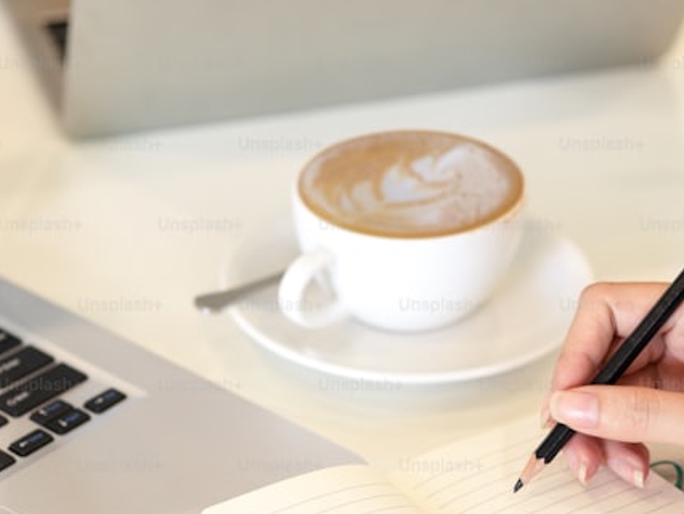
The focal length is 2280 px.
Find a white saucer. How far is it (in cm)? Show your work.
Position in the image: (424, 352)
Edges: (238, 323), (575, 310)
Span in the image = √((575 − 238)² + (323 − 310)²) = 337 px
True span ≈ 13.1 cm
Depth = focal length × true span / span in the image = 2280 × 13.1 / 337 = 88.6 cm
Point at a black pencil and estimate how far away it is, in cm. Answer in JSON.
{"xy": [683, 286], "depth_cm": 79.8}
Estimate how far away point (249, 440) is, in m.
0.82
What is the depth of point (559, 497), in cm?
78.7
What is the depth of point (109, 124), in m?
1.03
